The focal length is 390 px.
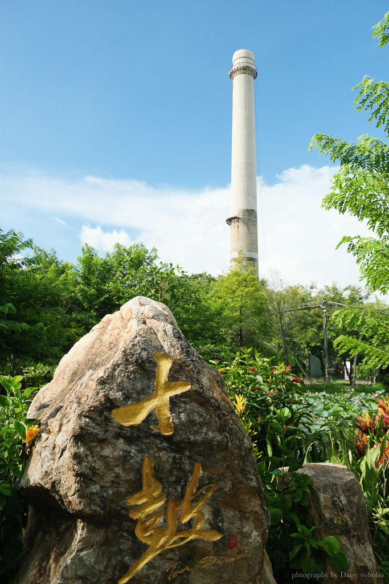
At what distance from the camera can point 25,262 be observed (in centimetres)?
909

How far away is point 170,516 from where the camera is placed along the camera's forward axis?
180cm

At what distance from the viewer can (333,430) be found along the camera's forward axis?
12.7 ft

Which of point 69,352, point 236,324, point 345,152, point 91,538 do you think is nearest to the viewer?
point 91,538

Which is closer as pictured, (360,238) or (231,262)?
(360,238)

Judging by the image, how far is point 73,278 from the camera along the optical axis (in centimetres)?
1312

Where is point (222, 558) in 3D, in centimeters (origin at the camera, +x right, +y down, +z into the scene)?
(13, 124, 184)

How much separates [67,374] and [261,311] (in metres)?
15.0

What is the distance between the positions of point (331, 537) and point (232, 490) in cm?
115

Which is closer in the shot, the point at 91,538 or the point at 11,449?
the point at 91,538

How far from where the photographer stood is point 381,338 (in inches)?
207

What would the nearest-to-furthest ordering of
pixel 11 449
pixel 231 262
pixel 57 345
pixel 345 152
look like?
pixel 11 449 < pixel 345 152 < pixel 57 345 < pixel 231 262

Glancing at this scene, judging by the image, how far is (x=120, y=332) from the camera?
2238mm

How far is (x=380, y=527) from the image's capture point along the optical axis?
10.6 ft

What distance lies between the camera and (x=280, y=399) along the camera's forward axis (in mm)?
3531

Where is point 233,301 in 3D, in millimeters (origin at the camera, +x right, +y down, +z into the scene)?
(1640, 416, 16484)

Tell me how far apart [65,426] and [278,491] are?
1.71 meters

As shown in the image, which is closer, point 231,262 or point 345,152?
point 345,152

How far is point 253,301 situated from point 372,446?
12.5 meters

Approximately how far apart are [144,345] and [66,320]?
10967 millimetres

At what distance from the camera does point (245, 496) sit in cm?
190

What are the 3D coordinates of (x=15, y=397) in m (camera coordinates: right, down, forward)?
(-1.11, 0.66, 2.45)

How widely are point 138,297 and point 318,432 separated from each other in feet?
7.74
